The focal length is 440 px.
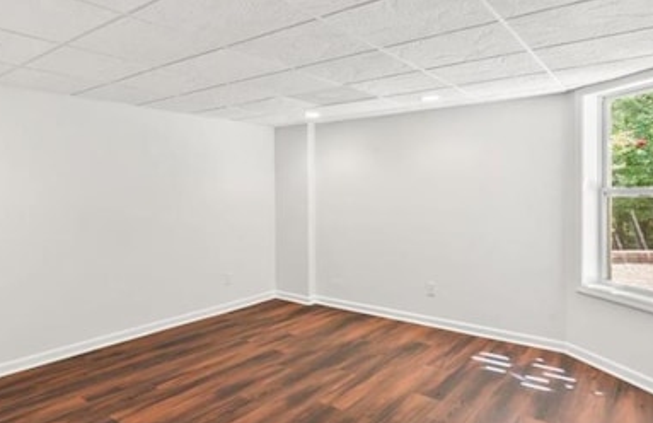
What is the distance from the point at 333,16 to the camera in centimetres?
220

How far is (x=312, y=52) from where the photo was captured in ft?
9.10

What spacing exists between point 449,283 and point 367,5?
12.0 ft

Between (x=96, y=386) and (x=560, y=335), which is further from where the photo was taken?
(x=560, y=335)

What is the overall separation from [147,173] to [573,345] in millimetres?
4363

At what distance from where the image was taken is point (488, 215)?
4848 mm

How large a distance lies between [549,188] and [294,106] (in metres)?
2.55

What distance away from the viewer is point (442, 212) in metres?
5.10

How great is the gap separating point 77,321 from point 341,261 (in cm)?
316

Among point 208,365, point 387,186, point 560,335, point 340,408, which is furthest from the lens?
point 387,186

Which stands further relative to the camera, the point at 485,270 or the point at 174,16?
the point at 485,270

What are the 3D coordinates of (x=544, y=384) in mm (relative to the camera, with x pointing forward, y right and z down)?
(3825, 1614, 1302)

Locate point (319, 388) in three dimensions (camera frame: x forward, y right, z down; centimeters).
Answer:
(354, -9, 133)

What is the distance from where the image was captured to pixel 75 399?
10.0 feet

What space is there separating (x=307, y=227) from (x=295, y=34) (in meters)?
3.73

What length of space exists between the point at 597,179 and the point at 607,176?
0.08m

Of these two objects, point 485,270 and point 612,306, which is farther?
point 485,270

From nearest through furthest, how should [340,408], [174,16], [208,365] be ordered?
[174,16]
[340,408]
[208,365]

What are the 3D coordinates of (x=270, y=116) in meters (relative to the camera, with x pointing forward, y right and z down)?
(5.26, -0.71, -1.15)

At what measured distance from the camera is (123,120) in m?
4.20

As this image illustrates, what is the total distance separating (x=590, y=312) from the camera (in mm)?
4286

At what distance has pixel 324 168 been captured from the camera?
5.88 m

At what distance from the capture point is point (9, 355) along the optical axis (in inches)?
135
